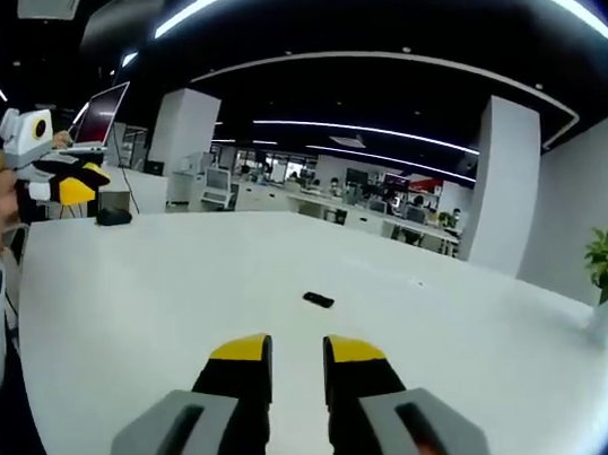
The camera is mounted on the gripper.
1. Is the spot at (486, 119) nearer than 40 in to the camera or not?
No
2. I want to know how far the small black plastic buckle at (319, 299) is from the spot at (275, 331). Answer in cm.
About 10.2 cm
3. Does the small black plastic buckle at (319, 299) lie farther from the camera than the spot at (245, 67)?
No
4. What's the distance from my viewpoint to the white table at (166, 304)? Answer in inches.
About 9.4 in
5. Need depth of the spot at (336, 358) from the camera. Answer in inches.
About 3.1 in
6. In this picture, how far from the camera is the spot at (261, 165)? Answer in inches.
About 198.6 in
